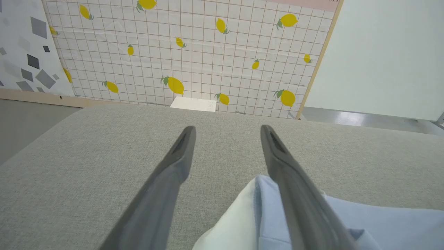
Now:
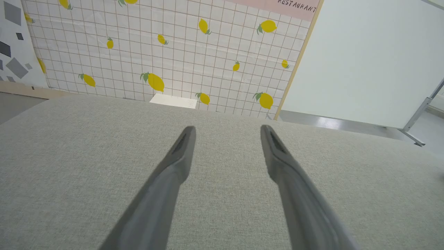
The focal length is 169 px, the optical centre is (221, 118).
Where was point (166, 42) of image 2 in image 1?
[184, 45]
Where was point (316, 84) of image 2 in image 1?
[340, 78]
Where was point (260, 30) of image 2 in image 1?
[280, 25]
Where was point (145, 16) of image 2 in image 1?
[163, 20]
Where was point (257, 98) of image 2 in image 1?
[278, 96]
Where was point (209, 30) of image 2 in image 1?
[227, 29]
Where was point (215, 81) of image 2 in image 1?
[234, 81]
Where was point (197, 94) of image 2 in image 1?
[216, 95]
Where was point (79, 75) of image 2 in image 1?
[102, 82]
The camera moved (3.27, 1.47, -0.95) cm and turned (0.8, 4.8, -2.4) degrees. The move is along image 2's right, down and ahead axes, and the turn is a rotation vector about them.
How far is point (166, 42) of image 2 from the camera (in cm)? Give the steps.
Same point in image 1: (184, 45)
Lens distortion: small
Without the rotation = (184, 45) rotated by (-0.8, -4.8, 2.4) degrees = (172, 44)
Disparity in x = 172 − 166 = 6 px, too small to triangulate
Depth by eye ≈ 76.5 cm
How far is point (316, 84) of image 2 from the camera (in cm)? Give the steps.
Same point in image 1: (340, 78)
Lens distortion: small
Without the rotation = (340, 78) rotated by (-0.8, -4.8, 2.4) degrees = (321, 87)
Disparity in x = 321 − 316 = 5 px, too small to triangulate
Depth by eye ≈ 105.5 cm
